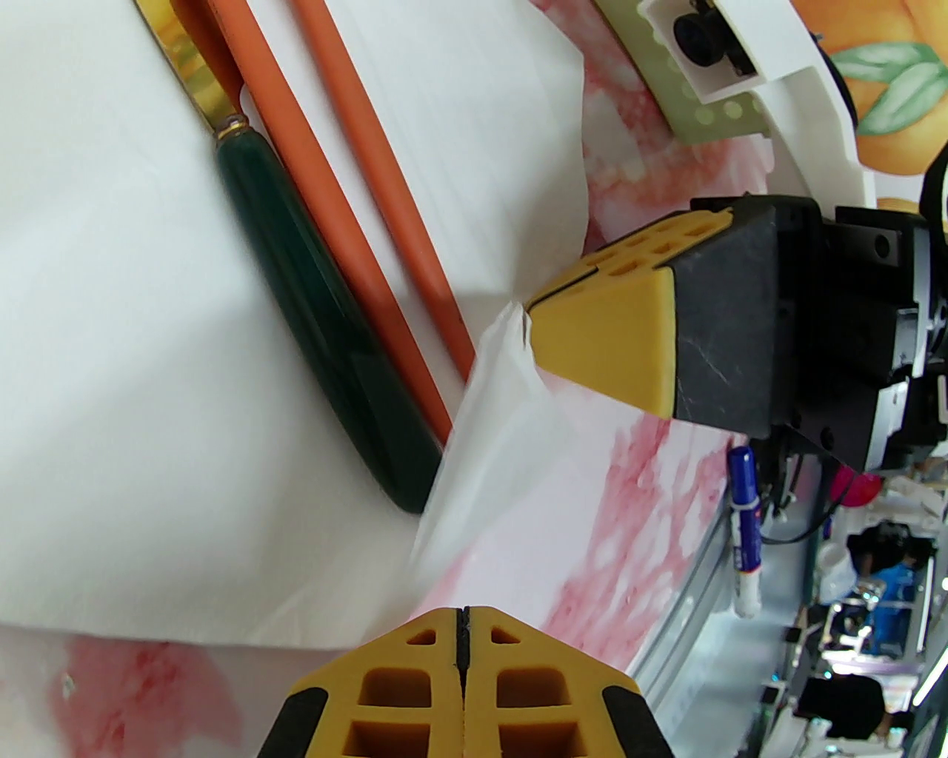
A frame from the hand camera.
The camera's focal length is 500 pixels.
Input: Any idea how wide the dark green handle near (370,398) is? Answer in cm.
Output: 1.3 centimeters or so.
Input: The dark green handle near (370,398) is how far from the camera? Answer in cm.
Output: It's about 9.2 centimeters away.
